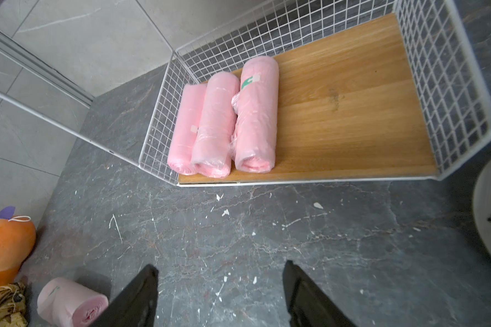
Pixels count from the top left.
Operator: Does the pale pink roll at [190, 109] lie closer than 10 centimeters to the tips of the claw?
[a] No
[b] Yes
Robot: [a]
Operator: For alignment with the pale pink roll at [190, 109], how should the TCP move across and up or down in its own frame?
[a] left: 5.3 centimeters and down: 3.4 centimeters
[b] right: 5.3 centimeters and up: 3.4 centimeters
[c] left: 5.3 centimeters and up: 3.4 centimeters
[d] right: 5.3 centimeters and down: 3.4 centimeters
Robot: [c]
